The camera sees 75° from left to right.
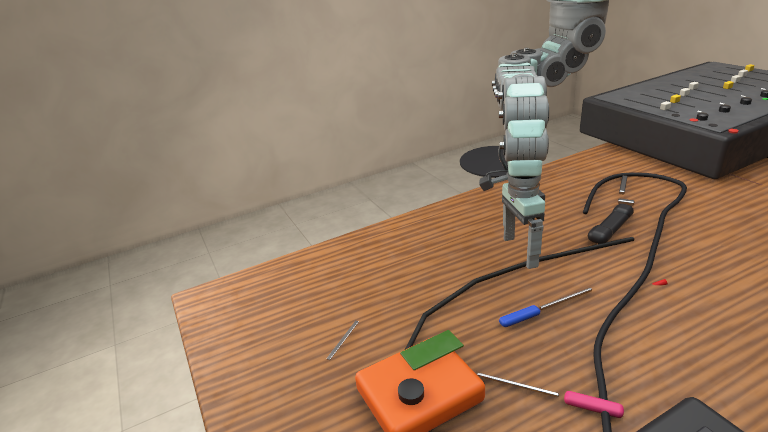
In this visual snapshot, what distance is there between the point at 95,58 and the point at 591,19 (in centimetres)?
245.8

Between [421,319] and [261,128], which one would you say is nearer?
[421,319]

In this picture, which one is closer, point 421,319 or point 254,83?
point 421,319

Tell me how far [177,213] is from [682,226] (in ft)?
9.09

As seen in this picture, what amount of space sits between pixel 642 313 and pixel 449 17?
2.84 m

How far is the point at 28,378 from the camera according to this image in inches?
87.62

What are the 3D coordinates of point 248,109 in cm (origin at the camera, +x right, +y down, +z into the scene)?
(-84.8, -66.6, 311.3)

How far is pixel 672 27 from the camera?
3488 mm

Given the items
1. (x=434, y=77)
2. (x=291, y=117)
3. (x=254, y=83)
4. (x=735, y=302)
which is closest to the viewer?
(x=735, y=302)

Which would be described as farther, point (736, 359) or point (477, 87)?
point (477, 87)

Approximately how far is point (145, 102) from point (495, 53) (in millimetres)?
2512

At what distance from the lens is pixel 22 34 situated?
2.44m

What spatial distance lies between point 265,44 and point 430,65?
1.22 metres

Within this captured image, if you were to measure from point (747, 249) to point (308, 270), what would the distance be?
124.6 cm

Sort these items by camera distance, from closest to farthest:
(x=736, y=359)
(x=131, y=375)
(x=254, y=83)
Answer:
(x=736, y=359) → (x=131, y=375) → (x=254, y=83)

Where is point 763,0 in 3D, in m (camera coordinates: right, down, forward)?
(2.259, -1.283, 2.962)

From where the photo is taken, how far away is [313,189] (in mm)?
3567

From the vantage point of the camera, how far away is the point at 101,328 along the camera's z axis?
97.68 inches

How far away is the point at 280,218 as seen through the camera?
10.819 feet

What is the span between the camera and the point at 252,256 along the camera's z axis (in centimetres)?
292.9

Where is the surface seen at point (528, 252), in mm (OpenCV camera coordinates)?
(309, 78, 1063)

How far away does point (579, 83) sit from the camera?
4352 millimetres

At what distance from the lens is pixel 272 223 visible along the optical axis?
10.659ft
